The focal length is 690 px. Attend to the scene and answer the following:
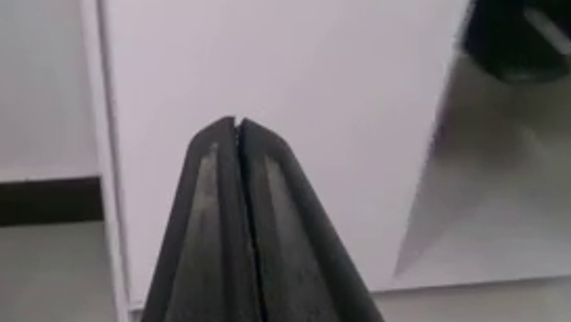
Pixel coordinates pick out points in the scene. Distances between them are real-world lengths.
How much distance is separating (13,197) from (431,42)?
551 mm

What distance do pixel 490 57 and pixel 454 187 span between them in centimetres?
21.1

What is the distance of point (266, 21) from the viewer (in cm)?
44.7

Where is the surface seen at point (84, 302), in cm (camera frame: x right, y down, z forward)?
(-22.7, 16.0, 74.6)

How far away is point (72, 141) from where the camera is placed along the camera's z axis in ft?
2.576

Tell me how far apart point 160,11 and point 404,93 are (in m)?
0.188

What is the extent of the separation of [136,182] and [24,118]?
0.318m

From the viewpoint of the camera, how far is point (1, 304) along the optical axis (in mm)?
730

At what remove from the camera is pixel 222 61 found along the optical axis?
45.8 cm

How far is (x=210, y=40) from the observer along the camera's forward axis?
1.466ft

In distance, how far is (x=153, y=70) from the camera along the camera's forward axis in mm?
450

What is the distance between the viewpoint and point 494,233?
0.693m

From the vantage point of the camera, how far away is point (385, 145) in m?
0.534

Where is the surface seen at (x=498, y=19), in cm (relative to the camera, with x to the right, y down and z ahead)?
(17.0, -11.5, 58.9)

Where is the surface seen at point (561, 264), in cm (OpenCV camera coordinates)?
(25.1, 9.6, 67.2)

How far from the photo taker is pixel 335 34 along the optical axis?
0.465 m

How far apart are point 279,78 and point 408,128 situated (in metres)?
0.114
